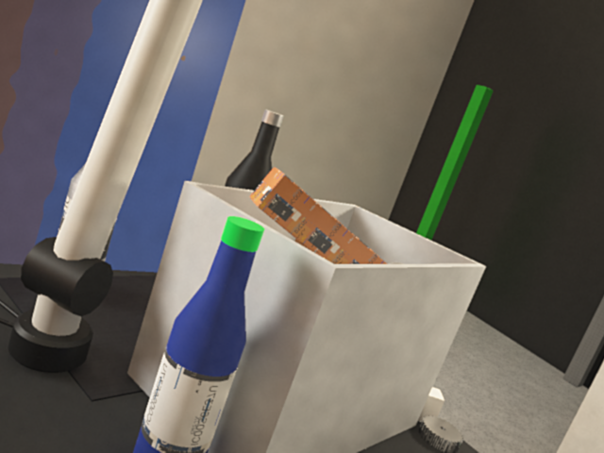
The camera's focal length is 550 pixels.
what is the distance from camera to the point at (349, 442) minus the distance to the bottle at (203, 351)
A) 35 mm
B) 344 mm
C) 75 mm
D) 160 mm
D) 160 mm
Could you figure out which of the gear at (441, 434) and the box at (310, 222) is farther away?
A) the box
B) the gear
B) the gear
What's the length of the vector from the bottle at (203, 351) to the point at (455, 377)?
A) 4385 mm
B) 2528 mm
B) 2528 mm
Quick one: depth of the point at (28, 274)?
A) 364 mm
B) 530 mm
B) 530 mm
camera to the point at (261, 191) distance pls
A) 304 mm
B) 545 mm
B) 545 mm
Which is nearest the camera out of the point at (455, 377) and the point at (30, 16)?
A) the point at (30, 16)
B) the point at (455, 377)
A) the point at (30, 16)
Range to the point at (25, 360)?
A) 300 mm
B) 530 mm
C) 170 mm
B) 530 mm
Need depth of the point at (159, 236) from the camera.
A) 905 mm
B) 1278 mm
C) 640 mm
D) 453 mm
B) 1278 mm
